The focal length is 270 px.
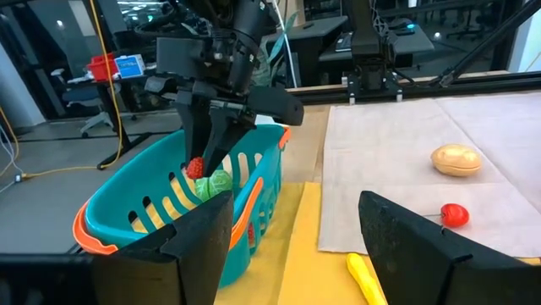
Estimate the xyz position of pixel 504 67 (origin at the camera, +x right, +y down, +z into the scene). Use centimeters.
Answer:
(245.7, -93.1, 287.4)

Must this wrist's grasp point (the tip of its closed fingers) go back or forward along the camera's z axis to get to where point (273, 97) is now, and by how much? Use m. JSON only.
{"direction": "forward", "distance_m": 0.163}

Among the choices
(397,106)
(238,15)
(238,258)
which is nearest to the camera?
(238,258)

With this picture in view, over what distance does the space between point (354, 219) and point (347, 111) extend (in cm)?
35.9

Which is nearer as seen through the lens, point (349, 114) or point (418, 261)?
point (418, 261)

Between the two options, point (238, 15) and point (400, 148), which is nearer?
point (238, 15)

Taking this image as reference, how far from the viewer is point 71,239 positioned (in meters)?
1.691

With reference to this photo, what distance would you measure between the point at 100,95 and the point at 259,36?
2813mm

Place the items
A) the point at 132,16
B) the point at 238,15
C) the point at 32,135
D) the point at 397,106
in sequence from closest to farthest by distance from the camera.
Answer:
the point at 238,15, the point at 397,106, the point at 132,16, the point at 32,135

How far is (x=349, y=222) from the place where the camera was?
0.312 meters

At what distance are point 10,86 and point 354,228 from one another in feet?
15.745

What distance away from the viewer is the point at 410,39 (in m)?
0.957

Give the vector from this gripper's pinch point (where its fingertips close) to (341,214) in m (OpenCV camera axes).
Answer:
(0.071, 0.052, 0.216)

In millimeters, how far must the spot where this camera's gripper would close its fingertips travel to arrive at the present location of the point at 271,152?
172

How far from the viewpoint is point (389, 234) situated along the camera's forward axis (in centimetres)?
8.2

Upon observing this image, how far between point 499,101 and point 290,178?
0.475 meters

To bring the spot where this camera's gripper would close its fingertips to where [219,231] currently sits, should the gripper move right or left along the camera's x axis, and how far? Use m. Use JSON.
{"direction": "left", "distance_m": 0.026}

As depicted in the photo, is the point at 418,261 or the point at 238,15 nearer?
the point at 418,261

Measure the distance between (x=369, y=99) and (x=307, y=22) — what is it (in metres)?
0.743

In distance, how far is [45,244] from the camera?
1.686 m

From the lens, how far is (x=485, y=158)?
0.383m

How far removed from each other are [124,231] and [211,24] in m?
0.199

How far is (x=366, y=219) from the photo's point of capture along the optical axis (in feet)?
0.320

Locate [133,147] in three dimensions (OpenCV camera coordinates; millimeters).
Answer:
(-1436, -76, 2813)

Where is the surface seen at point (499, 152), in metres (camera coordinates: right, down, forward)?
(0.329, -0.005, 0.393)

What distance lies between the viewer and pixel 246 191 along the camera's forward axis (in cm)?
22.6

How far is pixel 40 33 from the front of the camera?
3322 millimetres
